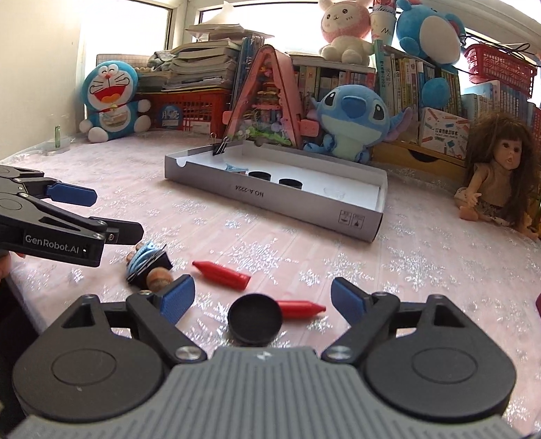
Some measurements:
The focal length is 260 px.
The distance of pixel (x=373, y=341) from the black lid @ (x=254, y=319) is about 3.8 inches.
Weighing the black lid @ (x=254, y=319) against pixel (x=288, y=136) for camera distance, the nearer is the black lid @ (x=254, y=319).
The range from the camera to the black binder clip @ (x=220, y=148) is 18.3 inches.
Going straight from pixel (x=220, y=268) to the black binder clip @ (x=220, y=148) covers 13.0 inches.
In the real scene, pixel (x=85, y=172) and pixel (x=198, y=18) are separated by 32.9 inches, point to point.
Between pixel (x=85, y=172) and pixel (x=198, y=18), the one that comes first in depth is pixel (x=85, y=172).
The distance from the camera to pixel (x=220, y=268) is 7.3 inches.
